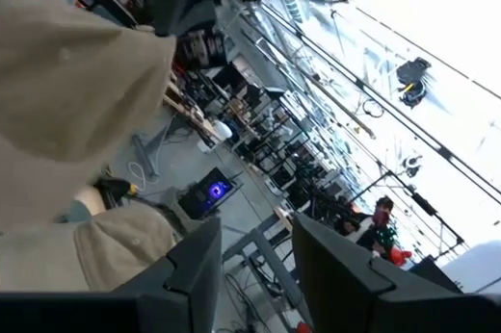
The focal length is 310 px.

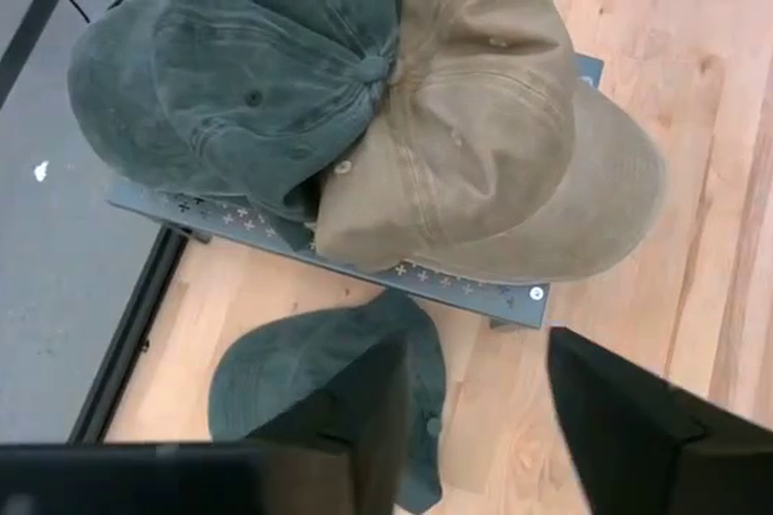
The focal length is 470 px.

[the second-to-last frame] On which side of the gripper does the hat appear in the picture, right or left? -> left
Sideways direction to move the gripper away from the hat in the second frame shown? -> right
